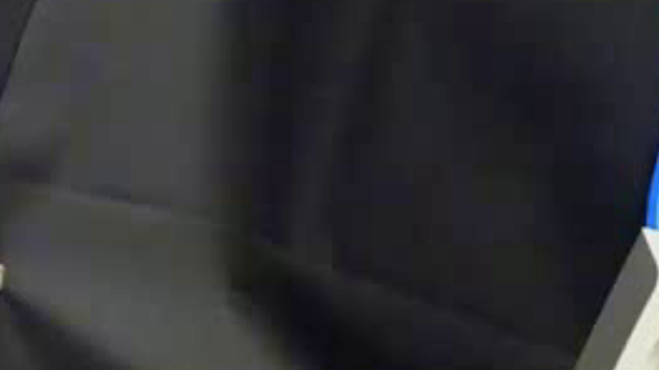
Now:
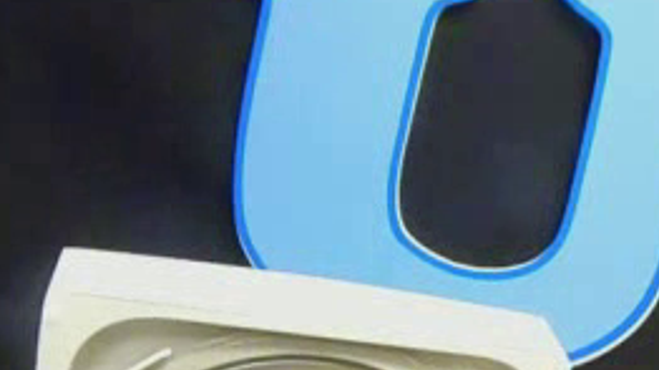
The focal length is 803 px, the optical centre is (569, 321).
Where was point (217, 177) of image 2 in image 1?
[633, 183]
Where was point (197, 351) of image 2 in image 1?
out of view
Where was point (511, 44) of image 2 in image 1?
out of view
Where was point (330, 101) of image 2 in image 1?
out of view
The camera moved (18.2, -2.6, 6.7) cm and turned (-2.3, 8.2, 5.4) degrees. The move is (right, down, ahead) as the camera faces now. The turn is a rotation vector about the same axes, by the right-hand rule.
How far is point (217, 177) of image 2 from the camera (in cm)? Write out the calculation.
In image 1: (633, 183)
Lens distortion: too large to triangulate
Estimated depth ≈ 48.3 cm
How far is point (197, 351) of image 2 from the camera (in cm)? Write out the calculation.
In image 1: out of view, so can't triangulate
Estimated depth ≈ 30.1 cm
